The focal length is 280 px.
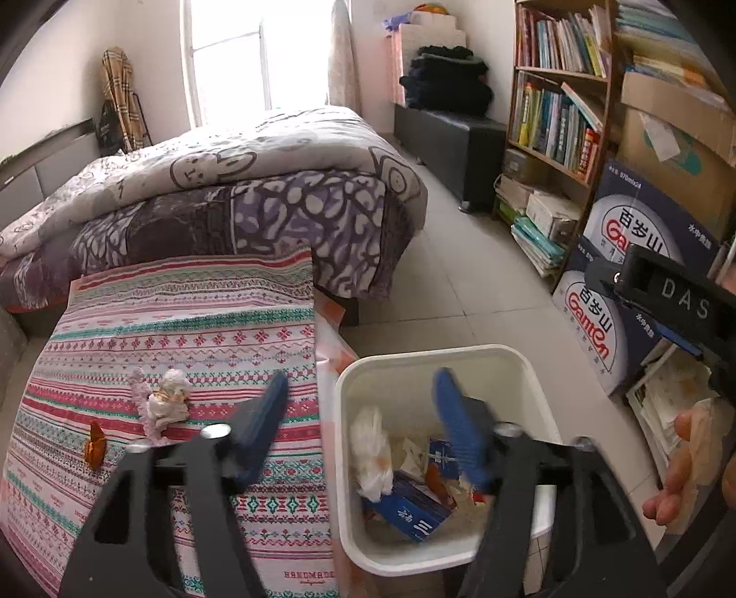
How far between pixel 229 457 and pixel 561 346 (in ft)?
2.63

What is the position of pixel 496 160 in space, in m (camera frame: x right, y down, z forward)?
(0.527, -0.570, 0.927)

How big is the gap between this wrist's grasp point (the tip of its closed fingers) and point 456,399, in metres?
0.05

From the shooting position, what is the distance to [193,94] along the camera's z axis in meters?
1.66

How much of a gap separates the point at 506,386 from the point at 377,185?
0.40m

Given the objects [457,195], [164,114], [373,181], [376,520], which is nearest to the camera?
[376,520]

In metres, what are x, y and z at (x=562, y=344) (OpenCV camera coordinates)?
(0.541, 0.106, 0.628)

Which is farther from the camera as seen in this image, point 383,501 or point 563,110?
point 563,110

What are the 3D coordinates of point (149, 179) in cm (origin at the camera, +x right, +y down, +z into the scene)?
(-48.8, -28.9, 46.6)

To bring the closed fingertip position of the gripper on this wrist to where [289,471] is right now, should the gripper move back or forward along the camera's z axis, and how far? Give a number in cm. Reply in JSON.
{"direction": "forward", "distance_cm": 8.4}

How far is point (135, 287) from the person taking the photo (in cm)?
39.9

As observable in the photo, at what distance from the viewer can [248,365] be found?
0.30 m

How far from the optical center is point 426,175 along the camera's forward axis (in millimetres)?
1493

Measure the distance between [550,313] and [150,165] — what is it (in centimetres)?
116.2

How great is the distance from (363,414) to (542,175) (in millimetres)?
1035

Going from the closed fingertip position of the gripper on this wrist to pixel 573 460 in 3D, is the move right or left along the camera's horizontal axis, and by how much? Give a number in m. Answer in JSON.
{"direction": "right", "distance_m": 0.063}

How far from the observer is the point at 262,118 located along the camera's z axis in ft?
3.67

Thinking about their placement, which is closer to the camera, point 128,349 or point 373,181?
point 128,349

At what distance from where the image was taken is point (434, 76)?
1.17 meters

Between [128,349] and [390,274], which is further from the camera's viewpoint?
[390,274]

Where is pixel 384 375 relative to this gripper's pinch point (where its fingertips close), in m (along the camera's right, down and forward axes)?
(0.025, 0.044, 0.183)

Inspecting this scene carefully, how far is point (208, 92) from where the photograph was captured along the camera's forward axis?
5.617 ft

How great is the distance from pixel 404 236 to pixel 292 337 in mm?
344

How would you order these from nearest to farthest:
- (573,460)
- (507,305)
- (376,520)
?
(573,460) → (376,520) → (507,305)

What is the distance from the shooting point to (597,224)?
517 mm

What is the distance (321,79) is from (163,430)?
2.58m

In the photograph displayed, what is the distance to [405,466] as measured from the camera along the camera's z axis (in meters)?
0.38
